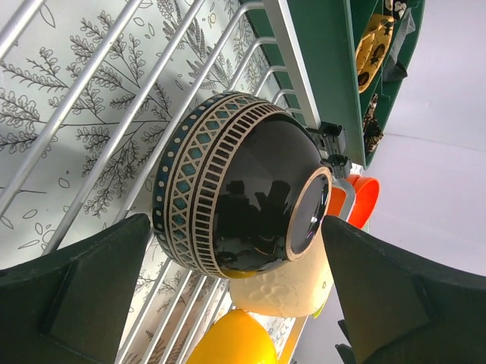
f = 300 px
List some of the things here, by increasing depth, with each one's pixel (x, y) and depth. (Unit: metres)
1. white wire rack: [278, 12], 0.147 m
2. green shelf: [329, 32], 0.195 m
3. yellow bowl: [237, 337], 0.235 m
4. orange plastic cup: [367, 189], 0.517 m

